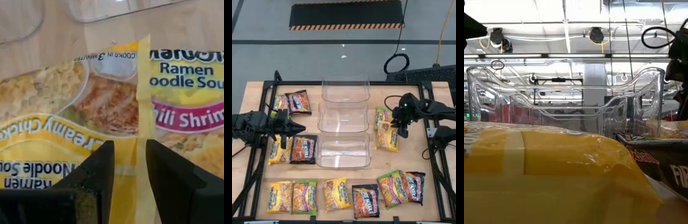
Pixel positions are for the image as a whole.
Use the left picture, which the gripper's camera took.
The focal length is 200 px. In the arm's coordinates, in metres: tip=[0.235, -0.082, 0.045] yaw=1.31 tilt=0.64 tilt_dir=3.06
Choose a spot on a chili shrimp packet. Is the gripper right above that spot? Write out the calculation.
Chili shrimp packet: at (214, 118)
Going straight down, the gripper lands at: (130, 147)
Gap right in the picture ≈ 0.053 m
Gap up in the picture ≈ 0.018 m
Picture right, in the arm's axes = (cos(yaw), sin(yaw)) = (cos(1.31), sin(1.31)) = (0.258, 0.966)
Picture up, in the arm's axes = (-sin(yaw), cos(yaw)) = (-0.966, 0.258)
Move = gap right × picture right + gap up × picture up = 0.053 × (0.258, 0.966) + 0.018 × (-0.966, 0.258) = (-0.004, 0.056) m
Target = tip + move = (0.235, -0.082) + (-0.004, 0.056) = (0.231, -0.026) m
Distance to move = √((-0.004)² + 0.056²) = 0.056 m
Lined up (within 0.02 m)? 0.056 ≥ 0.02, so no
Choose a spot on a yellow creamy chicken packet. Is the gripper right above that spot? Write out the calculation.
Yellow creamy chicken packet: at (59, 130)
Going straight down, the gripper lands at: (130, 147)
Gap right in the picture ≈ -0.043 m
Gap up in the picture ≈ 0.010 m
Picture right, in the arm's axes = (cos(yaw), sin(yaw)) = (cos(1.31), sin(1.31)) = (0.258, 0.966)
Picture up, in the arm's axes = (-sin(yaw), cos(yaw)) = (-0.966, 0.258)
Move = gap right × picture right + gap up × picture up = -0.043 × (0.258, 0.966) + 0.010 × (-0.966, 0.258) = (-0.021, -0.039) m
Target = tip + move = (0.235, -0.082) + (-0.021, -0.039) = (0.214, -0.121) m
Distance to move = √((-0.021)² + (-0.039)²) = 0.044 m
Lined up (within 0.02 m)? 0.044 ≥ 0.02, so no
